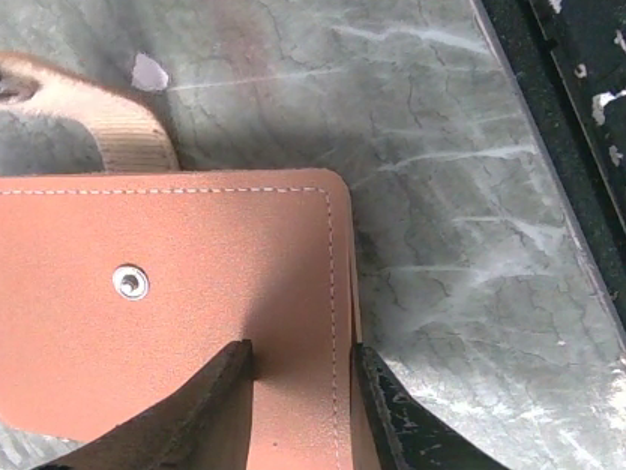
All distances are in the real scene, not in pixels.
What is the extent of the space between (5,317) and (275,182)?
0.08 metres

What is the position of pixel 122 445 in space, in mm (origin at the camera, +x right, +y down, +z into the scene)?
(-25, 28, 84)

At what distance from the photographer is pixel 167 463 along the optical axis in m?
0.08

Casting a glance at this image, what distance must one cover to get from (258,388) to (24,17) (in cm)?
10.7

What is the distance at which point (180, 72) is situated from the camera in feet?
0.50

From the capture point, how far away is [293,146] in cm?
14.8

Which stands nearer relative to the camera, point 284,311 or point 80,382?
point 284,311

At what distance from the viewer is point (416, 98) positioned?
13.6 cm

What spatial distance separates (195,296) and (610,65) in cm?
9.8

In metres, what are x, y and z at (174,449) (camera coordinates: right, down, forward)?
(-0.018, 0.028, 0.083)

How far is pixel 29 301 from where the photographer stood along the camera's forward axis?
161mm

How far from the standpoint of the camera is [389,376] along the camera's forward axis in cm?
11.8

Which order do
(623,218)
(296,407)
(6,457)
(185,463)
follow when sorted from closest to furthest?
(185,463), (623,218), (296,407), (6,457)

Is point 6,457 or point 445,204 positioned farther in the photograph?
point 6,457

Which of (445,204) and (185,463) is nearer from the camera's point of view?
(185,463)

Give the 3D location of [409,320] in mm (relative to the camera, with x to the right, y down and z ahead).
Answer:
(22, 20, 150)

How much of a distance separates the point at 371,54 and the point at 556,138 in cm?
4.1

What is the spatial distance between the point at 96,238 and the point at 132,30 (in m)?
0.05

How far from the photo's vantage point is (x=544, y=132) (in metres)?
0.13

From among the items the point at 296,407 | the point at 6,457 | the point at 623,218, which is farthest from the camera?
the point at 6,457

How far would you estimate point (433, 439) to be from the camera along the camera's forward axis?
8.7 cm

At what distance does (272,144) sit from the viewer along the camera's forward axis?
15.0 centimetres

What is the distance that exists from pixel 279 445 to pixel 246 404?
0.03 meters
